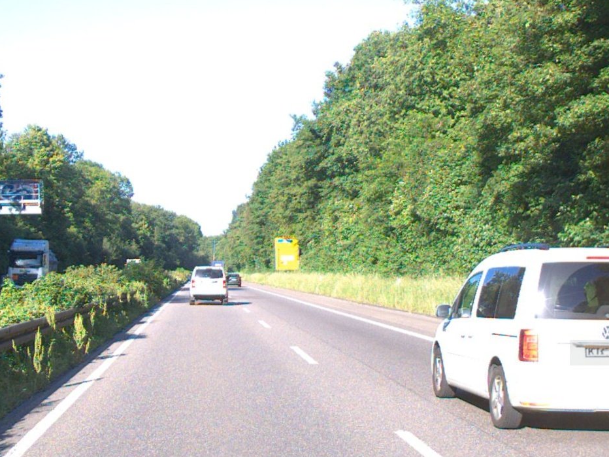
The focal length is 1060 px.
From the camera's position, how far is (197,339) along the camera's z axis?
2374 centimetres

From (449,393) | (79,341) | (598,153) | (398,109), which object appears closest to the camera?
(449,393)

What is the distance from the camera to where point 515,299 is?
10889 mm

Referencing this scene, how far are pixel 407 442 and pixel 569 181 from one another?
2610 cm

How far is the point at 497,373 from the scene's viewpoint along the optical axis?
11180 mm

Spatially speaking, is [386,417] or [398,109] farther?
[398,109]

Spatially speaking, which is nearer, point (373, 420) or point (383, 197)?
point (373, 420)

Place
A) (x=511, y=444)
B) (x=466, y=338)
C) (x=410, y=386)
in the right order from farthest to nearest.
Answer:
(x=410, y=386), (x=466, y=338), (x=511, y=444)

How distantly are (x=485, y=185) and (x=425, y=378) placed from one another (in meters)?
26.6

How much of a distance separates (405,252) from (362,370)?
151 ft

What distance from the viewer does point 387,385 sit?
14.5 metres

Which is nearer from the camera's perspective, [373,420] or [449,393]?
[373,420]

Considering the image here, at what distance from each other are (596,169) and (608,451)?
76.3 ft

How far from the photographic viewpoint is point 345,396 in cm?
1306

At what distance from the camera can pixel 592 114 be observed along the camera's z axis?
93.8 ft

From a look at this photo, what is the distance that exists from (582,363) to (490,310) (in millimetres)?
2649

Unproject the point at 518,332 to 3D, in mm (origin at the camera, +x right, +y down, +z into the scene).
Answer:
(2093, 977, 10497)

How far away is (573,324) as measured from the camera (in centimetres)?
947

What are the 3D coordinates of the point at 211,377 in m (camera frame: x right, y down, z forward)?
(-1.35, 2.05, 15.12)

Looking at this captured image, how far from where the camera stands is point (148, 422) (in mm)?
10426

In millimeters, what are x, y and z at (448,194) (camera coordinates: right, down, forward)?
(6610, -1484, 49423)

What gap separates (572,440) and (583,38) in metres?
21.2

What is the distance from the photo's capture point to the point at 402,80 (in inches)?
2785
